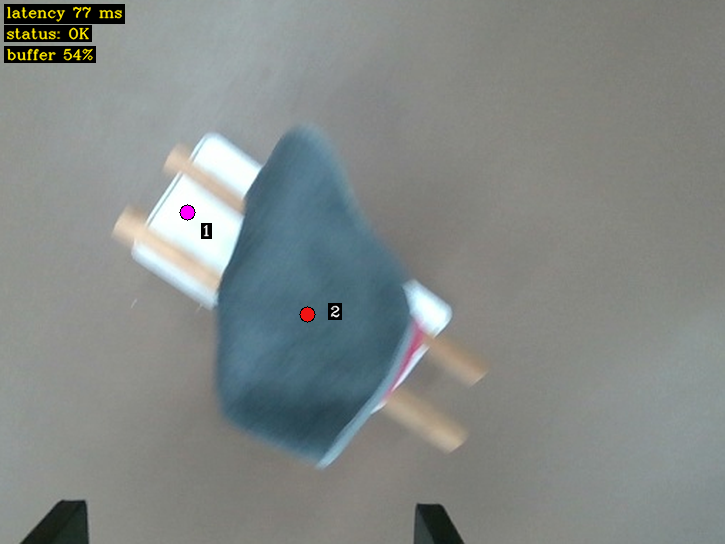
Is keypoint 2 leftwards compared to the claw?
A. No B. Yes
A
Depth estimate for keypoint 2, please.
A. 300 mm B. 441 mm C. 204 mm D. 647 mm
A
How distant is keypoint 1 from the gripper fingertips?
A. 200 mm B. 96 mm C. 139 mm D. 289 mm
D
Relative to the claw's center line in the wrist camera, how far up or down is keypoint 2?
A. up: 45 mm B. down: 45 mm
A
